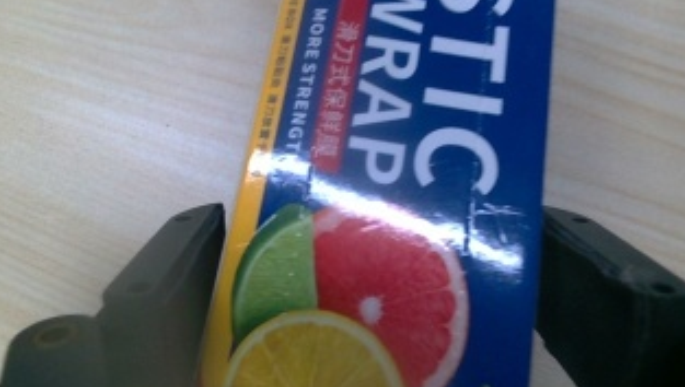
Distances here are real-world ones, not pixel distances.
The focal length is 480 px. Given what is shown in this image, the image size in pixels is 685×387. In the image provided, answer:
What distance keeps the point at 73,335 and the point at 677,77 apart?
16.6cm

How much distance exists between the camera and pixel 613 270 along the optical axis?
0.237 ft

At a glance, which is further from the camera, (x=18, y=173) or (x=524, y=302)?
(x=18, y=173)

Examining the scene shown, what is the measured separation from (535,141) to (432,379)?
42 mm

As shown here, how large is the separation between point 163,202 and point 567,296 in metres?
0.107

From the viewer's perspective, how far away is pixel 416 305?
0.075m

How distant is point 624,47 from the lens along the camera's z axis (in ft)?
0.479

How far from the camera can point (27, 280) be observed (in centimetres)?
13.1

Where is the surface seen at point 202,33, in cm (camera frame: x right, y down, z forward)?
(-4.4, -5.0, 15.0)

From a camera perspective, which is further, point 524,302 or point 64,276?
point 64,276

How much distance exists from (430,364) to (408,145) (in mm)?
36

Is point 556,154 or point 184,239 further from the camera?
point 556,154

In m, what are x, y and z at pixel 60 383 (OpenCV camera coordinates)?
(-0.032, 0.022, 0.053)

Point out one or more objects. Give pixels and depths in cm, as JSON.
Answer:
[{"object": "box", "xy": [416, 108], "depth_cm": 8.3}]

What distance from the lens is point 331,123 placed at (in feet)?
0.275

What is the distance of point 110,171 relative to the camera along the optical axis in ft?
0.457

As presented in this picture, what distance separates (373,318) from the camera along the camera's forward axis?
0.241 feet

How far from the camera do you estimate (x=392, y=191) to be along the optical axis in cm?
8.0
